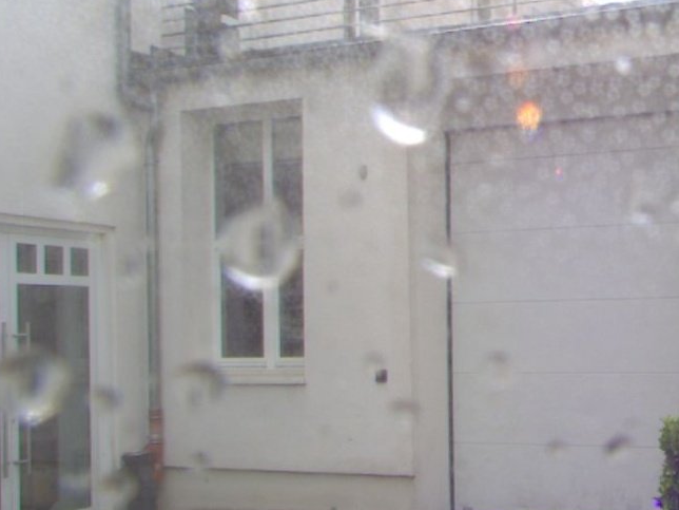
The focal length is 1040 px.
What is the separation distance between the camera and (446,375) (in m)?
9.37

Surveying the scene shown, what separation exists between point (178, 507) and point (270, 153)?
10.7 feet

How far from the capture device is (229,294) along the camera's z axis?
1064 cm

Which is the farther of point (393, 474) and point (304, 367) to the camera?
point (304, 367)

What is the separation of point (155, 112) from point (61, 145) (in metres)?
0.93

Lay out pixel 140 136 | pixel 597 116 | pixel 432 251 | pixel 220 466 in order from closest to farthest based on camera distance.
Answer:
pixel 597 116
pixel 432 251
pixel 220 466
pixel 140 136

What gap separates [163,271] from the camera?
10360mm

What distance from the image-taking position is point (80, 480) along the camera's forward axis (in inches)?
400

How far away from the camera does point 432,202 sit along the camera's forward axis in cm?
929

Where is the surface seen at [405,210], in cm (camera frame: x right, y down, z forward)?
(57, -36, 898)

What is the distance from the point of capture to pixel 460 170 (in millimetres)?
9499

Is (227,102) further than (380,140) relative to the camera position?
Yes

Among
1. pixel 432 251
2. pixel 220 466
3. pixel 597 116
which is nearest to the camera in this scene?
pixel 597 116

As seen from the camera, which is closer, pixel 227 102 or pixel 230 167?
pixel 227 102

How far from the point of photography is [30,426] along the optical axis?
923 cm

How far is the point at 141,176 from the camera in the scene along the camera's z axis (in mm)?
10478

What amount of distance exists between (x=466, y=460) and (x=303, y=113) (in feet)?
11.2

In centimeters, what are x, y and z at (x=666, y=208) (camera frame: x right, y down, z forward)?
(271, -40, 840)

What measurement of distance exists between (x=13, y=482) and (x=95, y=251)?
80.6 inches

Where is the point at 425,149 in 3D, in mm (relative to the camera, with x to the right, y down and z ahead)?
(764, -892, 9242)

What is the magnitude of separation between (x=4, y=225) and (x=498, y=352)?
413 centimetres

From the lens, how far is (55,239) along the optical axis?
9.77 m

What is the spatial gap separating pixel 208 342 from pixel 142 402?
784 mm
